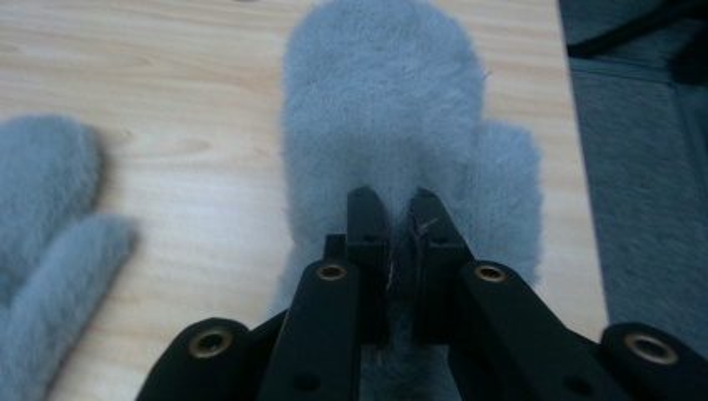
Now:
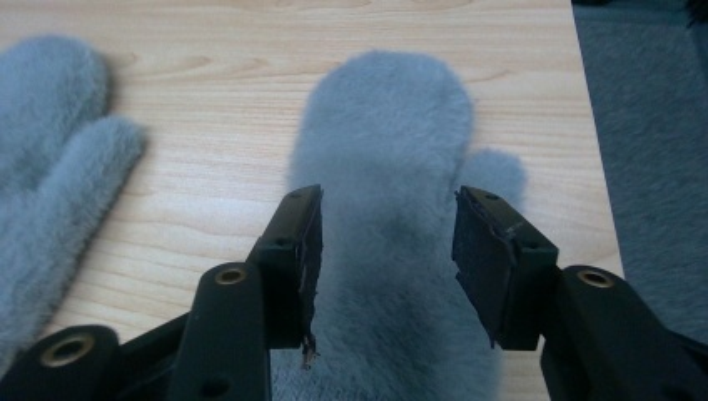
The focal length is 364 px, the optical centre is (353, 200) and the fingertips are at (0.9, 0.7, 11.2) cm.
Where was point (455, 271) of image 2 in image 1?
out of view
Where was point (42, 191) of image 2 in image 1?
[16, 306]
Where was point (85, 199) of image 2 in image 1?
[64, 317]
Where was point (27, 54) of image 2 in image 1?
[14, 140]
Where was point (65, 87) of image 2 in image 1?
[53, 179]
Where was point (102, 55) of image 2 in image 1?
[96, 133]
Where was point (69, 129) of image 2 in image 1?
[53, 226]
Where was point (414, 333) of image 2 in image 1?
out of view
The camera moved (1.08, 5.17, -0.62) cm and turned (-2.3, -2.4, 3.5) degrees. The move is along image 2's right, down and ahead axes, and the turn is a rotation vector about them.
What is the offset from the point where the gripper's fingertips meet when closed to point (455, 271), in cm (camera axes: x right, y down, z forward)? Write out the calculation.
Match in image 1: out of view, so can't triangulate
Depth by eye ≈ 15.5 cm
Right of the camera = (x - centre x) × depth / focal length = (455 - 353) × 15.5 / 364 = 4.3 cm
Down from the camera = (y - centre y) × depth / focal length = (271 - 200) × 15.5 / 364 = 3.0 cm
From the fingertips = (right, down, depth) - fingertips = (4.3, 3.0, 15.5) - (0.9, 0.7, 11.2) = (3.4, 2.3, 4.3) cm
Between the fingers? no
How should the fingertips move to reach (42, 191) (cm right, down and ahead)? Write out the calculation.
Match in image 1: (16, 306)
Lens distortion: small
Without the rotation = (16, 306) rotated by (2.3, 2.4, -3.5) degrees = (53, 306)
Shift in y = 306 - 191 = 115 px
Pixels from centre = 306 - 200 = 106 px
Depth = (focal length × move down - pixels from centre × move ahead) / shift = (364 × 5.17 - 106 × (-0.62)) / 115 = (1881.88 - (-65.72)) / 115 = 1947.6 / 115 = 16.9 cm
Right of the camera ≈ -14.6 cm
Down from the camera ≈ -0.4 cm
From the fingertips = (right, down, depth) - fingertips = (-14.6, -0.4, 16.9) - (0.9, 0.7, 11.2) = (-15.5, -1.1, 5.7) cm
Between the fingers? no
